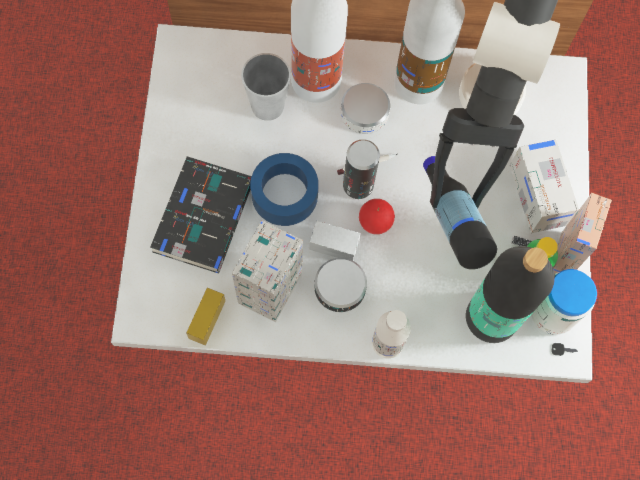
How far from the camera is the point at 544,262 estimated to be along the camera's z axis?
4.304 feet

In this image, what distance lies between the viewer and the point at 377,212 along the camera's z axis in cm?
160.3

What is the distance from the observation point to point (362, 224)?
5.313 ft

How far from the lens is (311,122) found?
5.625ft

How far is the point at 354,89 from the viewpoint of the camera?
169.8 cm

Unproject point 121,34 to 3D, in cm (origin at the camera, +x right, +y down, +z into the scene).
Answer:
(-52.9, -54.8, 261.6)

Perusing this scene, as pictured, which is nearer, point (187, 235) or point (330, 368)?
point (187, 235)

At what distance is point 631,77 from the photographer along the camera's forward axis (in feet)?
8.57

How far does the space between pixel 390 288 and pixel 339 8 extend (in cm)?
45.8

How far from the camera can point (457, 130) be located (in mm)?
1395

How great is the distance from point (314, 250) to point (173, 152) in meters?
0.30

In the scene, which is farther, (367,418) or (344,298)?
(367,418)

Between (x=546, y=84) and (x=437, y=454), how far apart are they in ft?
3.10

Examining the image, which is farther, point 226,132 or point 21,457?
point 21,457

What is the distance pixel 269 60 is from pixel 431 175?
339mm

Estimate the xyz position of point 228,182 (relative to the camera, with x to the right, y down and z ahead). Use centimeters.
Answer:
(-15.3, -9.6, 164.6)

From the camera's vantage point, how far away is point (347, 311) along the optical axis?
160.4 cm
